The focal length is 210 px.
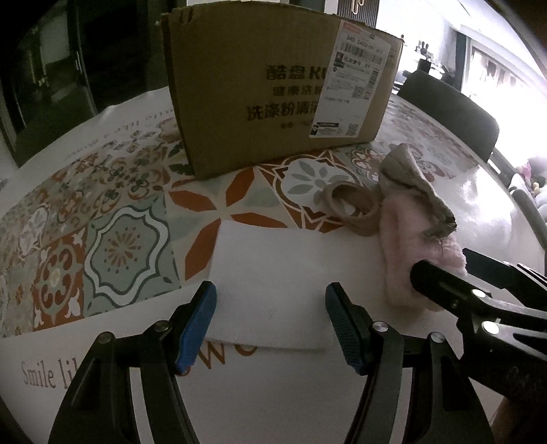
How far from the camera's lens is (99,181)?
19.0 centimetres

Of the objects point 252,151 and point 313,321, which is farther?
point 252,151

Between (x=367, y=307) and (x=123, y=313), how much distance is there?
0.165 metres

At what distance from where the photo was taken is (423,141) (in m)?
0.284

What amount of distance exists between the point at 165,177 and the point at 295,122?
0.137 metres

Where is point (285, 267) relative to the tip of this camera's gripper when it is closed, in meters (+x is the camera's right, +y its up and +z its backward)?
(0.010, 0.012, -0.006)

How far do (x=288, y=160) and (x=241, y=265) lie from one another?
0.409ft

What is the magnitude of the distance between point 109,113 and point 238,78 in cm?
48.7

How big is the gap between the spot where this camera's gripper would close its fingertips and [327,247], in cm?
5.1

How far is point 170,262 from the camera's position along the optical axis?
0.446ft

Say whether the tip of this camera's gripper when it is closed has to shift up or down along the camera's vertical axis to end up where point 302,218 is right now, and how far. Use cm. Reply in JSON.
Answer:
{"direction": "up", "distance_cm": 4.5}

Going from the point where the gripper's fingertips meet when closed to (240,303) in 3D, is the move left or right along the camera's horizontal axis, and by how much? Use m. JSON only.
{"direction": "left", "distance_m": 0.018}

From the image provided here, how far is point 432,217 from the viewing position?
0.110m

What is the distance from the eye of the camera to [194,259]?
0.455 feet

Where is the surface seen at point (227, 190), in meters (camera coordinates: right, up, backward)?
(-0.038, 0.037, -0.178)

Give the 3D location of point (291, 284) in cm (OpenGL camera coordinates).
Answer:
(1.3, -3.3, -13.0)

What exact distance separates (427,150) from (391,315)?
303mm

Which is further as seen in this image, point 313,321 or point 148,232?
point 148,232

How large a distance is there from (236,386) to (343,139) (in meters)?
0.250

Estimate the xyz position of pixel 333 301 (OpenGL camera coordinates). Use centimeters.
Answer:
(3.3, -3.7, -10.5)

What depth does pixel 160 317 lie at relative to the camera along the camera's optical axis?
113 millimetres

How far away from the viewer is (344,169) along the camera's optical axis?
0.203 meters

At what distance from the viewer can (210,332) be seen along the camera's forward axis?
11.0cm

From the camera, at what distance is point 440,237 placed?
10.2 centimetres

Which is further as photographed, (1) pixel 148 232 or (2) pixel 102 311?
(1) pixel 148 232
